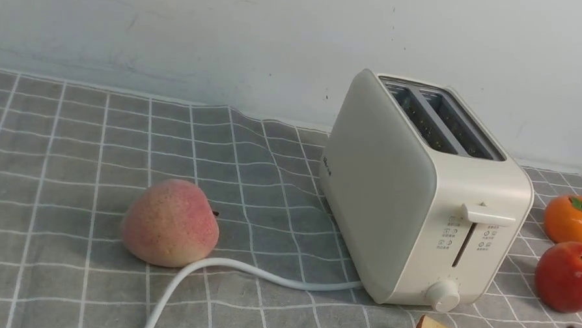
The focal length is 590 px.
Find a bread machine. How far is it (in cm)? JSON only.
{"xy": [405, 198], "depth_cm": 50.1}
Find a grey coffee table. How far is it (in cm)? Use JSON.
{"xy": [34, 303], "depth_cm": 43.4}
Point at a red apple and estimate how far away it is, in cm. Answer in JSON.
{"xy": [571, 275], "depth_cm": 61.6}
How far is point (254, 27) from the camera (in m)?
0.710
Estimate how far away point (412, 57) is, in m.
0.788
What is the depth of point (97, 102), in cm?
66.1
